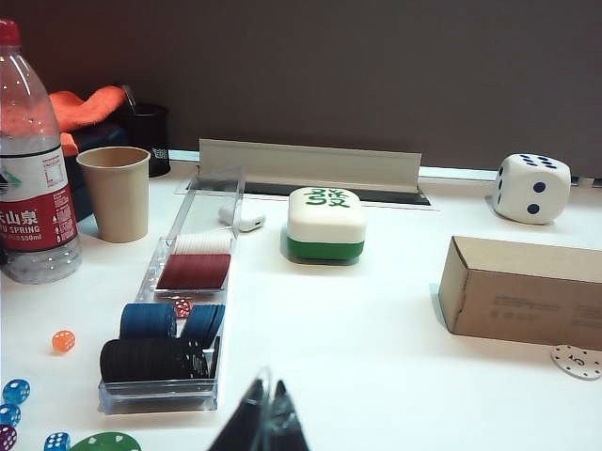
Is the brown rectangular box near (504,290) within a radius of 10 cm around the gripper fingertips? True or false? false
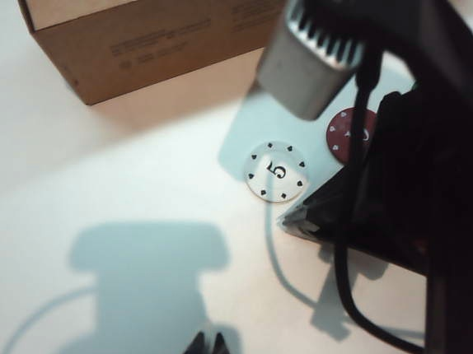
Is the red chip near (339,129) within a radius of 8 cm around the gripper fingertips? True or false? false
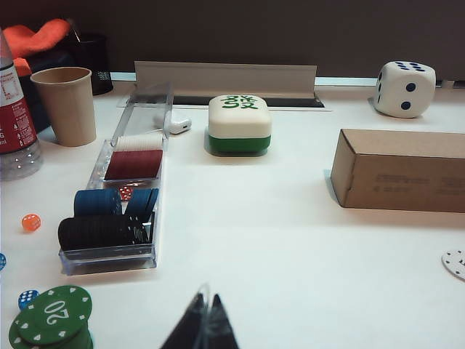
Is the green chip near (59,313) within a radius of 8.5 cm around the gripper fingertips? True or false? false
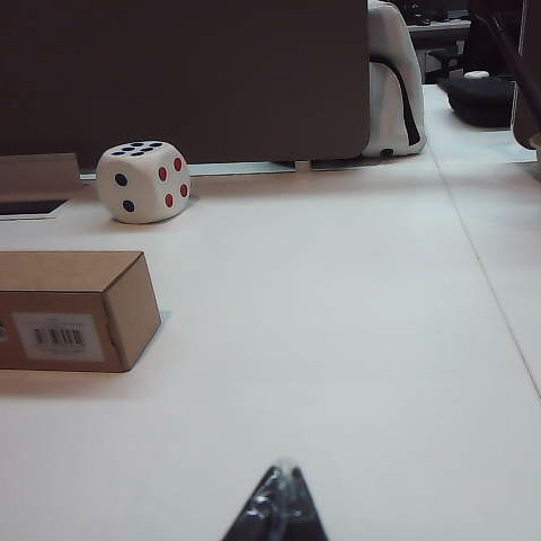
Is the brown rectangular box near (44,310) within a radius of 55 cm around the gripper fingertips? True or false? true
